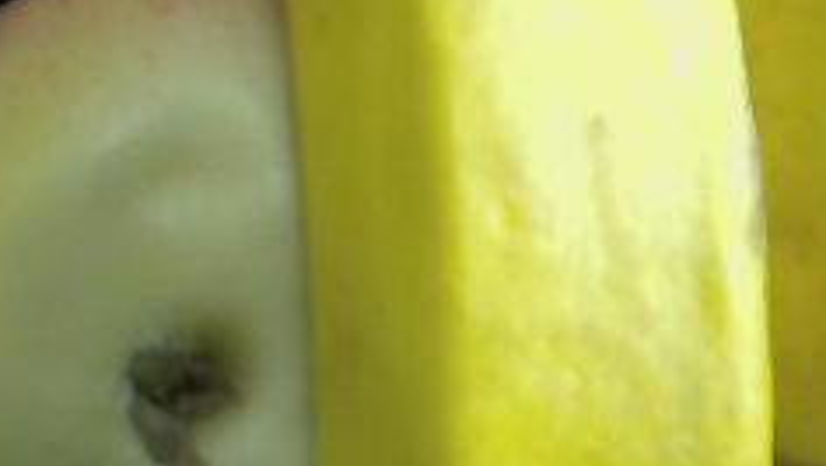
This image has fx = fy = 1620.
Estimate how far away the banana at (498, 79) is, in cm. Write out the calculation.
Real size ≈ 3.7 cm
Edges: (296, 73), (743, 87)
Apparent size = sqrt((743 - 296)^2 + (87 - 73)^2) = 447 px
Distance = focal length * real size / apparent size = 1620 * 3.7 / 447 = 13.4 cm
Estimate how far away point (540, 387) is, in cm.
12.6
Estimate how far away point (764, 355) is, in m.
0.136
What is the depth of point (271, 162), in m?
0.156
